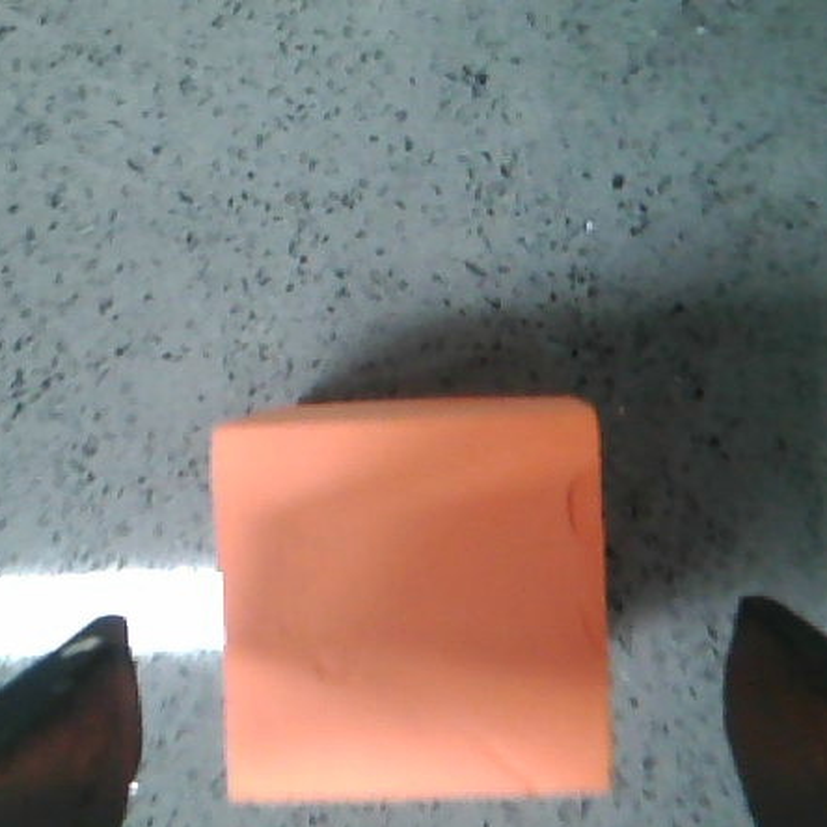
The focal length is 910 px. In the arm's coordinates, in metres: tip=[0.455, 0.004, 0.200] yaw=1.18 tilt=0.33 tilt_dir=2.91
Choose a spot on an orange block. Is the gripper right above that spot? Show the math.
Orange block: pixel (408, 544)
Spot straight below the gripper: (462, 621)
Offset right in the picture ≈ -0.008 m
Offset up in the picture ≈ 0.013 m
Picture right, in the arm's axes = (cos(yaw), sin(yaw)) = (cos(1.18), sin(1.18)) = (0.381, 0.925)
Picture up, in the arm's axes = (-sin(yaw), cos(yaw)) = (-0.925, 0.381)
Move = offset right × picture right + offset up × picture up = -0.008 × (0.381, 0.925) + 0.013 × (-0.925, 0.381) = (-0.015, -0.002) m
New position = tip + move = (0.455, 0.004) + (-0.015, -0.002) = (0.440, 0.002) m
Length of the move = √((-0.015)² + (-0.002)²) = 0.015 m
Lined up (within 0.02 m)? 0.015 < 0.02, so yes
